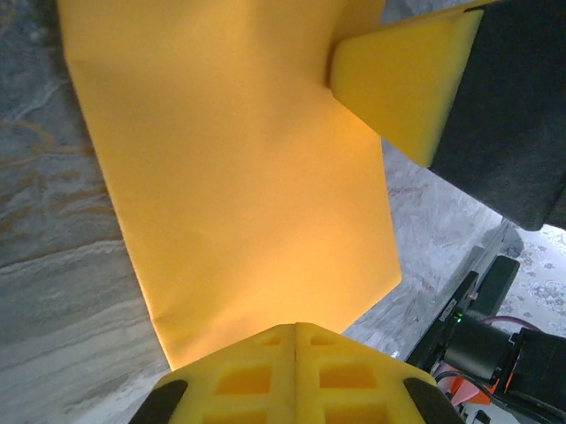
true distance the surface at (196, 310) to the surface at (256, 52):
2.7 inches
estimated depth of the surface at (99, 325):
2.9 inches
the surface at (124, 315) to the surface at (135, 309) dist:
0.1 inches
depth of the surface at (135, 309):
3.1 inches
